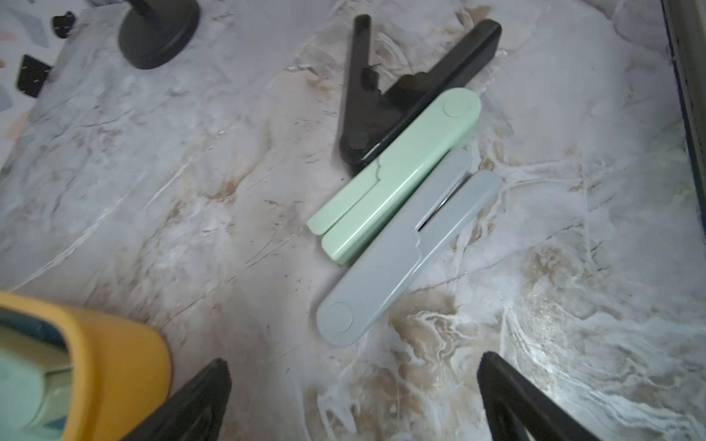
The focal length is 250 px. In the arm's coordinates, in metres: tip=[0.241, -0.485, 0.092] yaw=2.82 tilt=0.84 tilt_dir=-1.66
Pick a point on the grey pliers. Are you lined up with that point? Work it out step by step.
Grey pliers: pixel (401, 252)
Spot straight below the gripper: (376, 349)
Gap right in the picture ≈ 0.021 m
Gap up in the picture ≈ 0.055 m
Picture right, in the arm's axes = (cos(yaw), sin(yaw)) = (cos(2.82), sin(2.82)) = (-0.949, 0.316)
Picture up, in the arm's axes = (-sin(yaw), cos(yaw)) = (-0.316, -0.949)
Move = gap right × picture right + gap up × picture up = 0.021 × (-0.949, 0.316) + 0.055 × (-0.316, -0.949) = (-0.037, -0.046) m
Goal = tip + move = (0.241, -0.485) + (-0.037, -0.046) = (0.204, -0.531) m
Length of the move = √((-0.037)² + (-0.046)²) = 0.059 m
Lined up (within 0.02 m)? 0.059 ≥ 0.02, so no
